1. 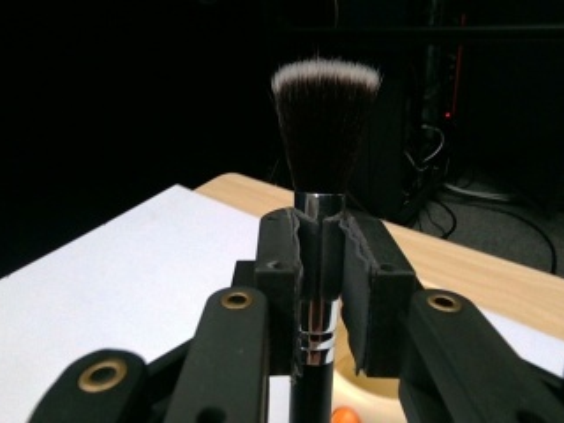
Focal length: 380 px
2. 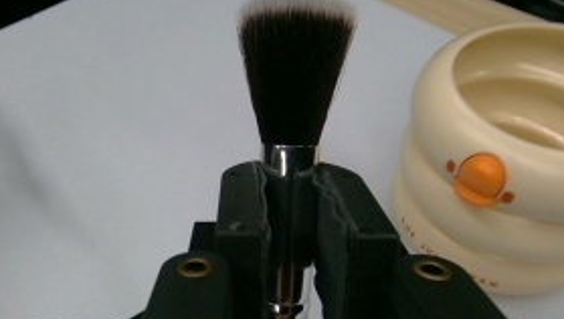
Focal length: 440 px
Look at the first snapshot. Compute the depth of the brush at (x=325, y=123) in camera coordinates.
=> about 83 millimeters
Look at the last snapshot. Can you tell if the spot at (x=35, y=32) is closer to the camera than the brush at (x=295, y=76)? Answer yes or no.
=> no
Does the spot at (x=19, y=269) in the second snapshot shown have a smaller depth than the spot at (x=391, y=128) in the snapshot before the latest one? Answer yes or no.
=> yes
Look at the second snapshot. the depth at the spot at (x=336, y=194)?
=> about 80 millimeters
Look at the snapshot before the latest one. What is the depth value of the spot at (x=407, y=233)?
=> about 452 millimeters
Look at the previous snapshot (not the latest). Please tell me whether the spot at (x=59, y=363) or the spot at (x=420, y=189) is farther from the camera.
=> the spot at (x=420, y=189)
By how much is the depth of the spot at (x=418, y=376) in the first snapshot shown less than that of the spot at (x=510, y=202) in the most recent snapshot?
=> 104 millimeters
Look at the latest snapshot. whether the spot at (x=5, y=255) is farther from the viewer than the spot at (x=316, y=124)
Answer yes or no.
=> yes
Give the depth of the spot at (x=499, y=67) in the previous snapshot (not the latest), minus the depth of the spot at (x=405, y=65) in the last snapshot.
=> 969 millimeters
